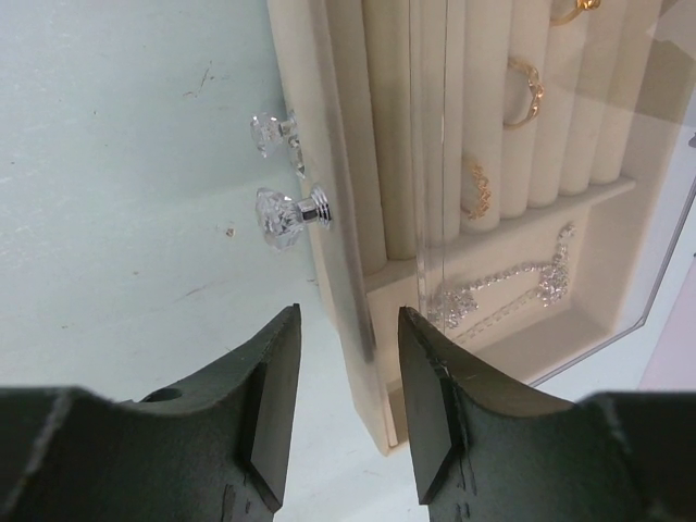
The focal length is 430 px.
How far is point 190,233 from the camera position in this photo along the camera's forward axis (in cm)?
19.4

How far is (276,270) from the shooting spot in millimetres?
227

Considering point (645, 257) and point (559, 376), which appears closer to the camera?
point (645, 257)

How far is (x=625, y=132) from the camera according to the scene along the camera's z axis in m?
0.226

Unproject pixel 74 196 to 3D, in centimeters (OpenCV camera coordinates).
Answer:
(-10.8, -2.6, 16.3)

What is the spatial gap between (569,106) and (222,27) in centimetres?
16.5

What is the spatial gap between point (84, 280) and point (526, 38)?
0.218 m

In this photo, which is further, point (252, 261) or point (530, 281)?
point (530, 281)

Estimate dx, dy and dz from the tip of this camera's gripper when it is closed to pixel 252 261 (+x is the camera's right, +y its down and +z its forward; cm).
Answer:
(-5.0, -1.8, 6.7)

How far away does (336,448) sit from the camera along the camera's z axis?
0.334 m

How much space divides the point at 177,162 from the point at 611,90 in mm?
212

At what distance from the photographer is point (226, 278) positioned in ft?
0.699

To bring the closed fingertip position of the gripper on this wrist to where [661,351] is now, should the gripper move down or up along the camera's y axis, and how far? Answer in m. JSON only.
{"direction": "down", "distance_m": 0.092}

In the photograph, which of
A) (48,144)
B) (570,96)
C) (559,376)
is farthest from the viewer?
(559,376)

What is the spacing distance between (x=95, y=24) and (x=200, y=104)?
1.70 inches

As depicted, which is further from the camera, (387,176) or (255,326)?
(255,326)

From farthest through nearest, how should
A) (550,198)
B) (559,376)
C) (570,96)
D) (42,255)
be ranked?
(559,376) > (550,198) > (570,96) > (42,255)

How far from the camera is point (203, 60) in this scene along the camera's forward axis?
0.542 ft

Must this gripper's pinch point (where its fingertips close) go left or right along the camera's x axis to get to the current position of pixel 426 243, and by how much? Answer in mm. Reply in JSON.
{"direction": "right", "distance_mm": 37}

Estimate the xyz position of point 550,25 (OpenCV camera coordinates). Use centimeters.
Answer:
(8.7, -10.5, 18.5)

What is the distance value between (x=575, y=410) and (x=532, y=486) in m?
0.014

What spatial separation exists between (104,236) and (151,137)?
0.156 ft

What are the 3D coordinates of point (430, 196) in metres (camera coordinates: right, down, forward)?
(0.035, -0.031, 0.193)

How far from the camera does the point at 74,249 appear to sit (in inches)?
6.88

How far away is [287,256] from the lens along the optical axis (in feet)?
0.740

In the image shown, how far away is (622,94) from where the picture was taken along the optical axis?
21.5 centimetres

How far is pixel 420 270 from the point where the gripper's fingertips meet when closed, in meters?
0.068
